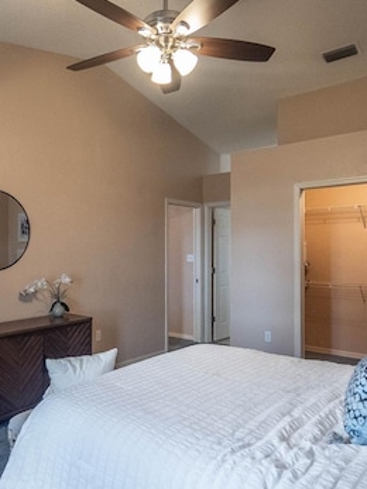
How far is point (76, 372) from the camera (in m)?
2.21
